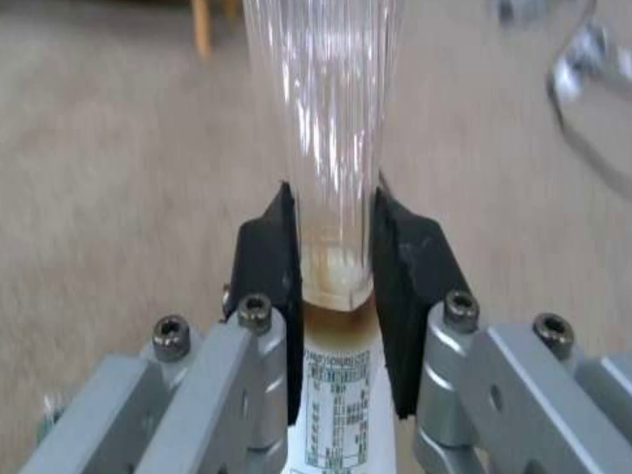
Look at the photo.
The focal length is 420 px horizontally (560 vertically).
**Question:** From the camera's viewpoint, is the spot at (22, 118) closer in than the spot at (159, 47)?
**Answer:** Yes.

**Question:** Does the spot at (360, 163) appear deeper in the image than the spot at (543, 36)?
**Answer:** No.

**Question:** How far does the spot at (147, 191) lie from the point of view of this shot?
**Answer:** 79.2 centimetres.

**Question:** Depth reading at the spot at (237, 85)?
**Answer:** 99.4 centimetres.

